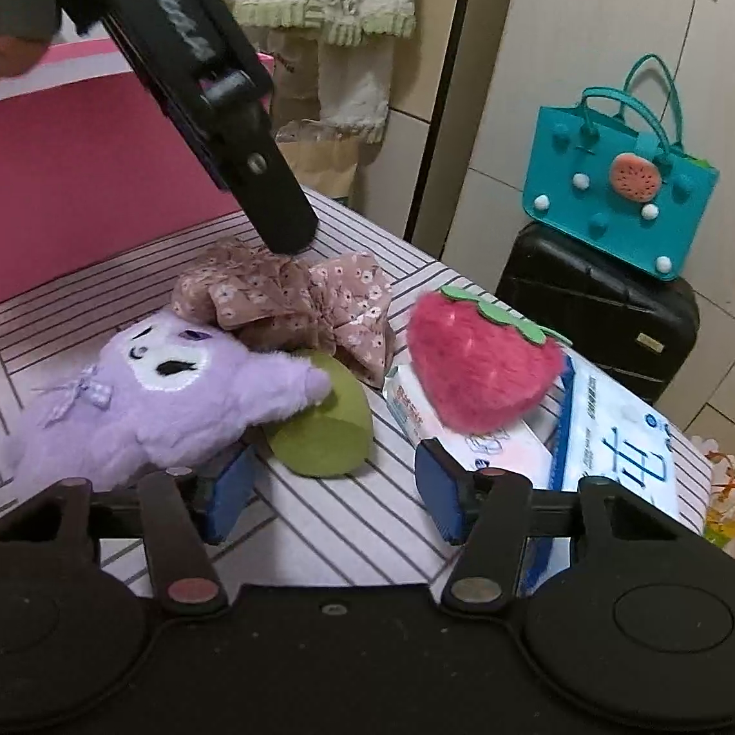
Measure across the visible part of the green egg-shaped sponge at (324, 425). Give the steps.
Real span ≈ 4.0 cm
Endpoints: (301, 474), (350, 372)
Apparent span = sqrt((350 - 301)^2 + (474 - 372)^2) = 113 px
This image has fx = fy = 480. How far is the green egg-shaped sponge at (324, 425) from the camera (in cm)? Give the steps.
Depth = focal length * real span / apparent span = 480 * 4.0 / 113 = 17.0 cm
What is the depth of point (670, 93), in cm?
58.3
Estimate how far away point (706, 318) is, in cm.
69.8
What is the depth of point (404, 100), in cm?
106.7
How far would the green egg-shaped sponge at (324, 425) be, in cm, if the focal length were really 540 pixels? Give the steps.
Depth = focal length * real span / apparent span = 540 * 4.0 / 113 = 19.1 cm
